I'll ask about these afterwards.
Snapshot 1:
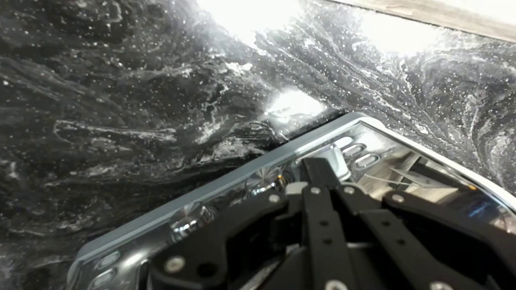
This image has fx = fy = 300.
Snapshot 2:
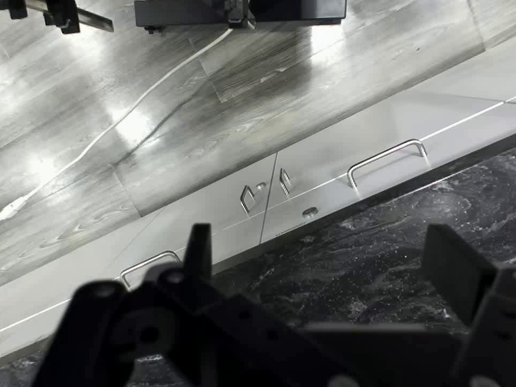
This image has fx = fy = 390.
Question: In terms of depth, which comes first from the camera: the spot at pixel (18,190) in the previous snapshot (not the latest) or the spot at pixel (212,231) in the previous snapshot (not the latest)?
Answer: the spot at pixel (212,231) in the previous snapshot (not the latest)

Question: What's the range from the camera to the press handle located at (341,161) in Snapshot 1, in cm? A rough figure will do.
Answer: 20 cm

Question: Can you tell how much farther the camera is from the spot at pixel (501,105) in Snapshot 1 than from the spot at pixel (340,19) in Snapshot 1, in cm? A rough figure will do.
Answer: 7 cm

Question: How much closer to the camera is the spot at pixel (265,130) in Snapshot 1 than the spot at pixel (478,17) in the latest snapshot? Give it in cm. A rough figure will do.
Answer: 91 cm

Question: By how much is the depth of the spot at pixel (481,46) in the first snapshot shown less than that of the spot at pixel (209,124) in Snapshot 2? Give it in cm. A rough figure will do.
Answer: 99 cm

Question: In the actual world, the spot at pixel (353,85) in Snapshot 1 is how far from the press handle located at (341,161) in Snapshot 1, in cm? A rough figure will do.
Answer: 9 cm

